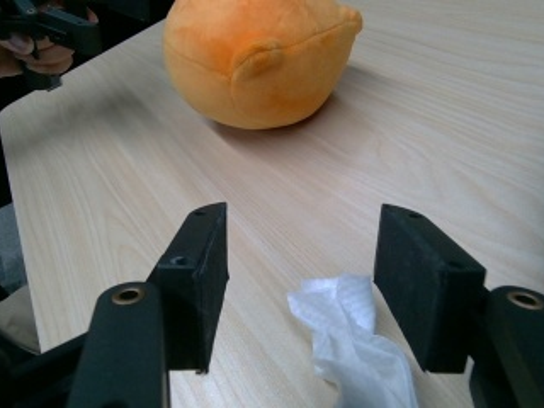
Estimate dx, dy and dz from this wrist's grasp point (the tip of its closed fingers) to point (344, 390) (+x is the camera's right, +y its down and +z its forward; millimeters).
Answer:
(21, 65, 30)

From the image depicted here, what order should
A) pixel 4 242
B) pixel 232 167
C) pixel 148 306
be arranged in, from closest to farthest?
pixel 148 306
pixel 232 167
pixel 4 242

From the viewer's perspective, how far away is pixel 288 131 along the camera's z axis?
290mm

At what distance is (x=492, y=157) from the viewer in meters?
0.220

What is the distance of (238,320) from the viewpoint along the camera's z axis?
7.59 inches

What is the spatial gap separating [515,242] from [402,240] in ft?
0.419

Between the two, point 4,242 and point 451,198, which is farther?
point 4,242

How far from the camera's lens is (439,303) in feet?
0.237

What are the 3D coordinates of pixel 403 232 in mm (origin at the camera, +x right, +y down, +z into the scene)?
(31, 7, 88)

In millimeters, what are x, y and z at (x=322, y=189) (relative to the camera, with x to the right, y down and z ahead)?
(32, -9, 240)

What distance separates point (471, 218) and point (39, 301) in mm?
268

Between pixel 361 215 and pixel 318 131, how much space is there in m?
0.089

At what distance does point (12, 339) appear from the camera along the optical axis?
32.8 cm

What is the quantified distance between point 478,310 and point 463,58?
0.282 metres

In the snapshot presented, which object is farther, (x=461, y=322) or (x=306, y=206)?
(x=306, y=206)

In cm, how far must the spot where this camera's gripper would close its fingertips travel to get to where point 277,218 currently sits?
12.0

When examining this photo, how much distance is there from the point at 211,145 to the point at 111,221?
3.89 inches

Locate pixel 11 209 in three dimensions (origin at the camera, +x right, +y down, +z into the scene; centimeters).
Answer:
(-116.0, 2.6, 161.3)

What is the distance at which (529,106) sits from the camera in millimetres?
239

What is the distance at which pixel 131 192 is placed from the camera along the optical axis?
0.292m

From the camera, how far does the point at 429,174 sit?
22.3 cm

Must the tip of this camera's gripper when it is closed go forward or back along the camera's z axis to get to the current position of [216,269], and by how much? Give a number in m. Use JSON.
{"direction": "back", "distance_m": 0.024}

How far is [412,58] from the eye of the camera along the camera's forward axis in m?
0.311

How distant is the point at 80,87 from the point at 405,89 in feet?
1.326

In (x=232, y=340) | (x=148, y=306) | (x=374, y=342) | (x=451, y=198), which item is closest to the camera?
(x=148, y=306)

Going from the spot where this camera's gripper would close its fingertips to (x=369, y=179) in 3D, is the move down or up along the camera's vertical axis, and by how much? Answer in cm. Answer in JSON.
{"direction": "up", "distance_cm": 2.2}
